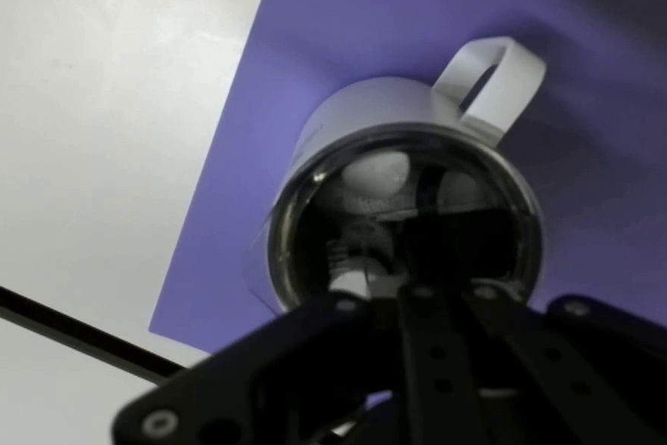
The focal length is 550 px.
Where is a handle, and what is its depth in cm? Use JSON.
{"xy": [504, 97], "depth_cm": 16.6}
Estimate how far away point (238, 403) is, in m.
0.09
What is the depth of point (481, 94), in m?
0.17
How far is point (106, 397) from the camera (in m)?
0.32
